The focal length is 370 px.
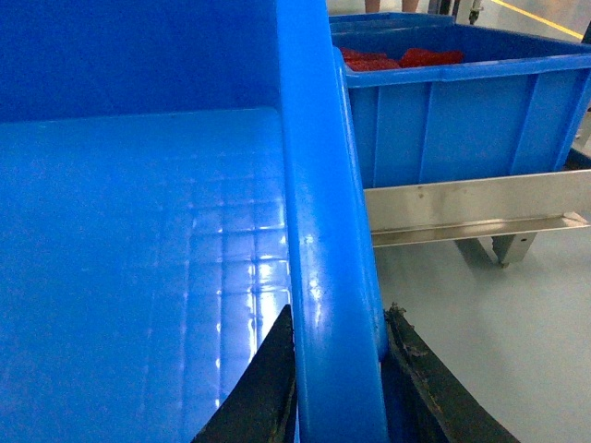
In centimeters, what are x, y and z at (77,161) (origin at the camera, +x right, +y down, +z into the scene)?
(-16.7, -5.1, 27.1)

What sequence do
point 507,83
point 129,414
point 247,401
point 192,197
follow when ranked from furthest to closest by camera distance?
1. point 507,83
2. point 192,197
3. point 129,414
4. point 247,401

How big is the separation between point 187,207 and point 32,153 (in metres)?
0.132

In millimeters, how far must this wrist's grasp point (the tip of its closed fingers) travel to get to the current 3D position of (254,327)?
127

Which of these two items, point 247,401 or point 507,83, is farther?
point 507,83

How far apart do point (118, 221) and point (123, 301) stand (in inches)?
2.23

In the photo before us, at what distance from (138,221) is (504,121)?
464mm

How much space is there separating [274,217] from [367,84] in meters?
0.251

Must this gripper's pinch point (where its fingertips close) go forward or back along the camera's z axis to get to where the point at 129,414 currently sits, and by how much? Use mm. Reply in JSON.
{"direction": "forward", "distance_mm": 96}

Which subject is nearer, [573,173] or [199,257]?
[199,257]

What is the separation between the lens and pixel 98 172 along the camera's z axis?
10.51 inches

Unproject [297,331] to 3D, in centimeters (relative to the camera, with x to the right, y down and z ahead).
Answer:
(-0.1, 2.0, 7.1)

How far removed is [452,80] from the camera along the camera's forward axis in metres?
0.436

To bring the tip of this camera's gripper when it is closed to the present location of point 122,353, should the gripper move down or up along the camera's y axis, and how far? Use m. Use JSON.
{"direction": "down", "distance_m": 0.050}

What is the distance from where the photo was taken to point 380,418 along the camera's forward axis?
0.217 feet

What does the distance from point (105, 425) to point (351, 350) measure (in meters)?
0.186

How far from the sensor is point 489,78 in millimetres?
439

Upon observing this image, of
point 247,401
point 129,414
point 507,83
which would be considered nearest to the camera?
point 247,401

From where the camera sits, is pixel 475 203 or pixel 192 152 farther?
pixel 475 203

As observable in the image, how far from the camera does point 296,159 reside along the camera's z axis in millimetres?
86

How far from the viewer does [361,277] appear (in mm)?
79

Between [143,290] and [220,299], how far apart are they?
50 millimetres

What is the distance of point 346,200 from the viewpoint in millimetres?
83

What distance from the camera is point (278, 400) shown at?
0.064 meters

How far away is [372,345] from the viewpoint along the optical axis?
0.235 feet

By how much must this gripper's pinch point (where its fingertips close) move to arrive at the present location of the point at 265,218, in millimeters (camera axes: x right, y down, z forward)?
(-34, -30, 150)

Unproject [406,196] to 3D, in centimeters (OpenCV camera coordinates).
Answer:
(15.0, -4.8, 53.2)
